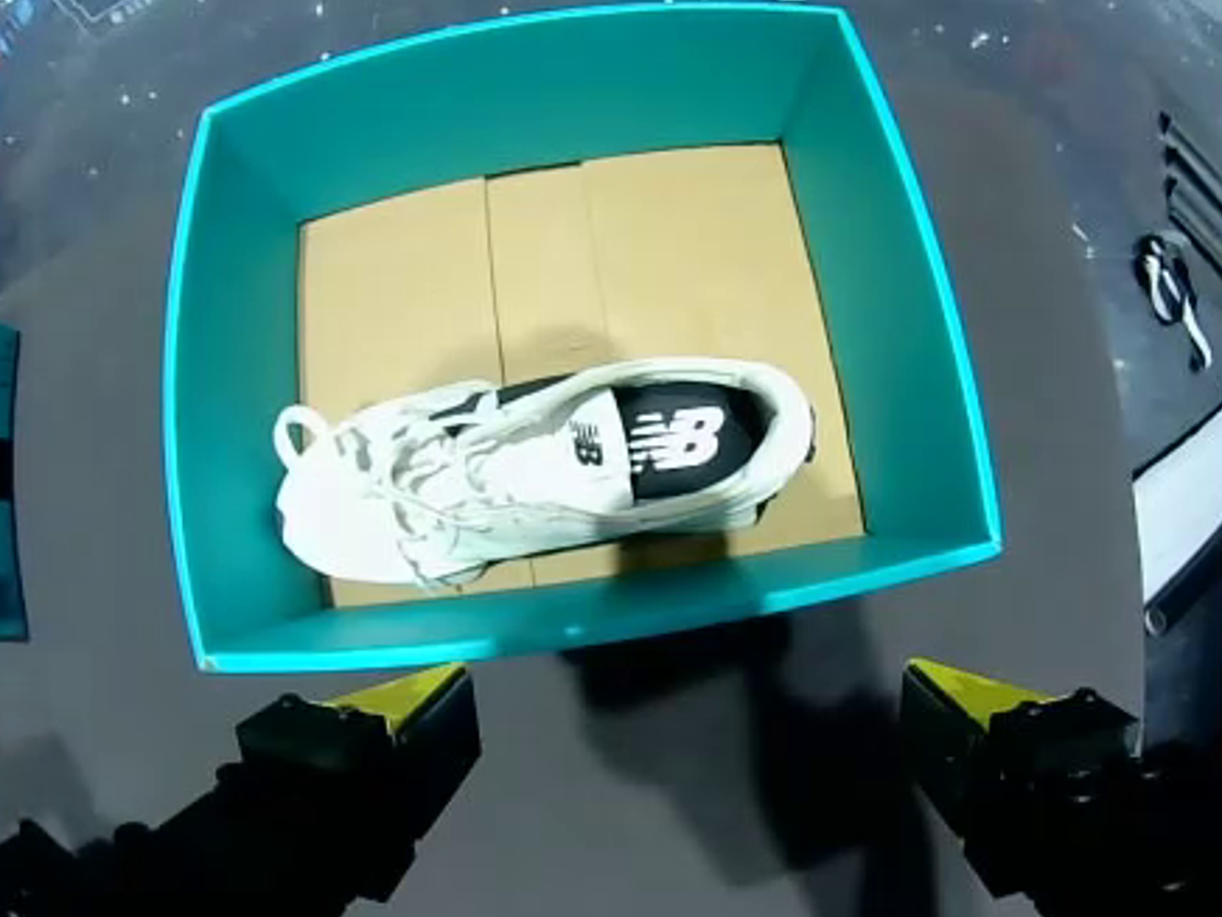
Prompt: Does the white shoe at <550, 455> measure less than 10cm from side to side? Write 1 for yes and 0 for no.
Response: 1

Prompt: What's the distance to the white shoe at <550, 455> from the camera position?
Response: 26.1cm

